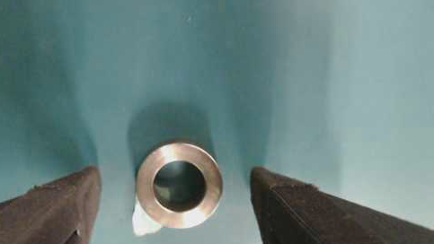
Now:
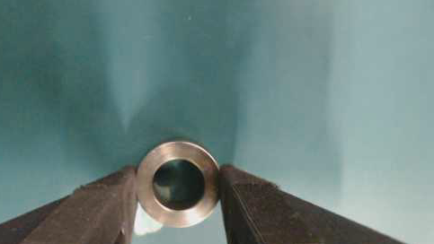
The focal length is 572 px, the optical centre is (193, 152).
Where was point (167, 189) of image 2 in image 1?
[167, 190]
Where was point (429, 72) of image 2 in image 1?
[428, 72]
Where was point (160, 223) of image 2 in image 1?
[160, 224]
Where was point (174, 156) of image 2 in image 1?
[175, 157]
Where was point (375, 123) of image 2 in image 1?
[374, 123]
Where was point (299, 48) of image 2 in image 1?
[299, 49]
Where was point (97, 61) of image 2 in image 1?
[96, 62]
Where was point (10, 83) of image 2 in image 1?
[8, 84]
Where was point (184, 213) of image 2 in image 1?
[185, 214]
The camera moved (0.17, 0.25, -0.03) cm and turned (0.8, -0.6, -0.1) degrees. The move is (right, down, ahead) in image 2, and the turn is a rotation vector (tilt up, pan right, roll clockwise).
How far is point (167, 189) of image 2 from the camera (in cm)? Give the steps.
In image 1: (167, 190)
Lens distortion: small
Corrected for the turn = (167, 190) rotated by (-0.8, 0.6, 0.1) degrees = (173, 198)
Disparity in y = 198 − 189 = 9 px, too small to triangulate
Estimated depth ≈ 16.4 cm
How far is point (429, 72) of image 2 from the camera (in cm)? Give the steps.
In image 1: (428, 72)
Lens distortion: small
Corrected for the turn = (428, 72) rotated by (-0.8, 0.6, 0.1) degrees = (435, 80)
Disparity in y = 80 − 72 = 8 px, too small to triangulate
Estimated depth ≈ 15.9 cm
